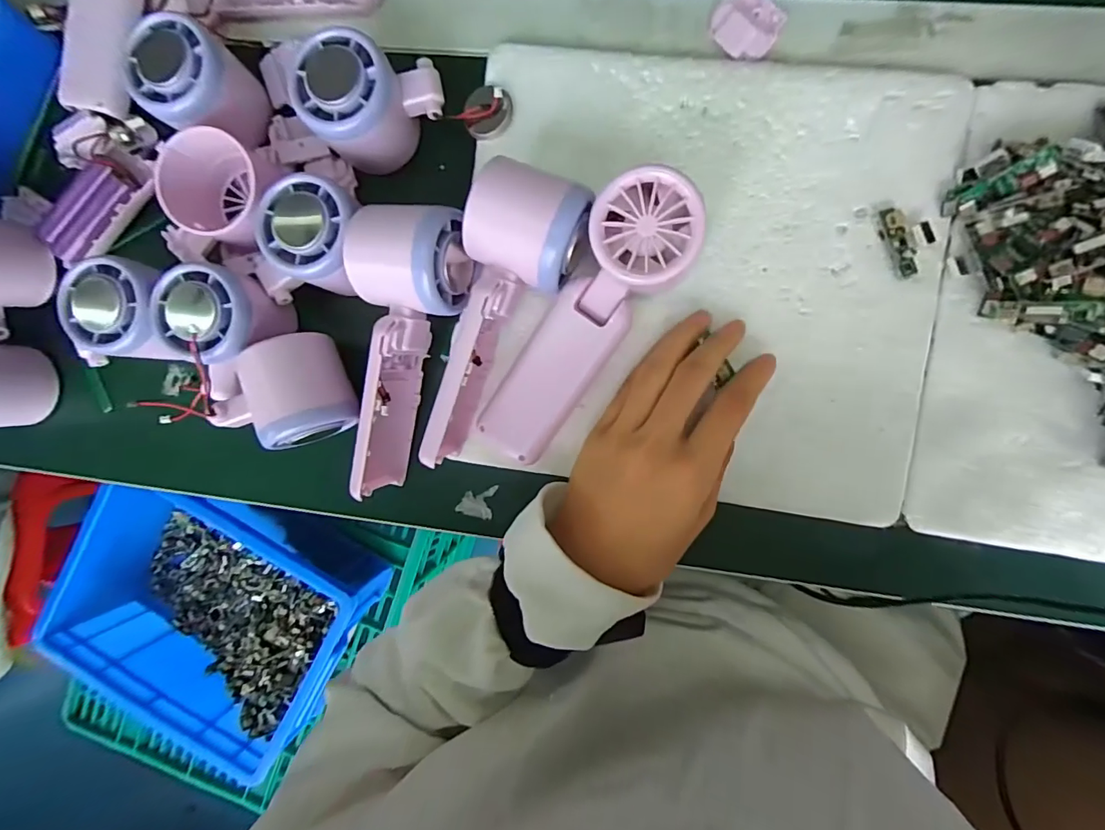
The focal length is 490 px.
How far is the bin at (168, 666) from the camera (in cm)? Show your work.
Opposite edges: (79, 528), (330, 678)
Actual span ≈ 37.8 cm
Span in the image = √((330 - 79)² + (678 - 528)²) = 292 px
Distance = focal length · actual span / span in the image = 490 · 37.8 / 292 = 63.4 cm
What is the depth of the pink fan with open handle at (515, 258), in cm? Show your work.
Opposite edges: (531, 165), (431, 467)
Actual span ≈ 17.3 cm
Span in the image = √((531 - 431)² + (467 - 165)²) = 318 px
Distance = focal length · actual span / span in the image = 490 · 17.3 / 318 = 26.7 cm
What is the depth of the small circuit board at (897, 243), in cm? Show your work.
Opposite edges: (883, 208), (913, 276)
Actual span ≈ 4.1 cm
Span in the image = √((913 - 883)² + (276 - 208)²) = 74 px
Distance = focal length · actual span / span in the image = 490 · 4.1 / 74 = 27.1 cm
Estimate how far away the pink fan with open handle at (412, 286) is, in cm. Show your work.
Opposite edges: (392, 204), (402, 485)
Actual span ≈ 16.3 cm
Span in the image = √((402 - 392)² + (485 - 204)²) = 281 px
Distance = focal length · actual span / span in the image = 490 · 16.3 / 281 = 28.4 cm
